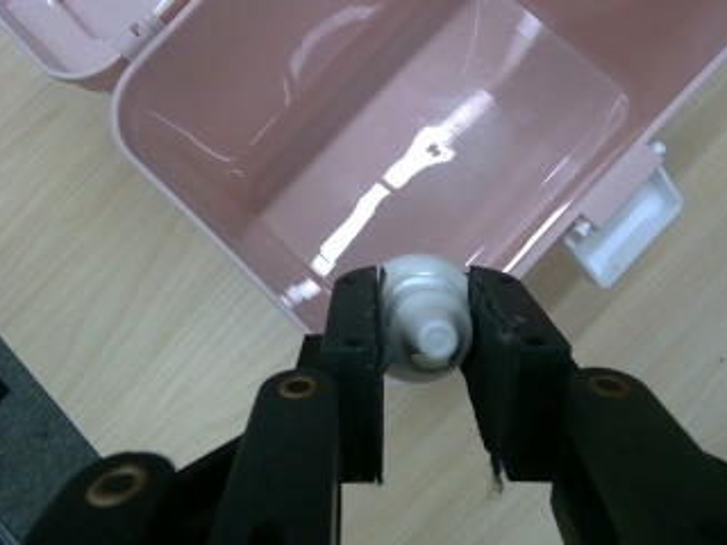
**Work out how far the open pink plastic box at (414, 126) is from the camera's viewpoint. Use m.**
0.297 meters or so.

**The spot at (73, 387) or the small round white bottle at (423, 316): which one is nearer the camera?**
Pretty sure it's the small round white bottle at (423, 316).

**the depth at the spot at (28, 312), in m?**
0.321 meters from the camera.

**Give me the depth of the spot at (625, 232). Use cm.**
17.7 centimeters, roughly.

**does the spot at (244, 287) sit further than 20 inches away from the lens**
Nope.

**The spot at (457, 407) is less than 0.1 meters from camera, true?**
Nope.

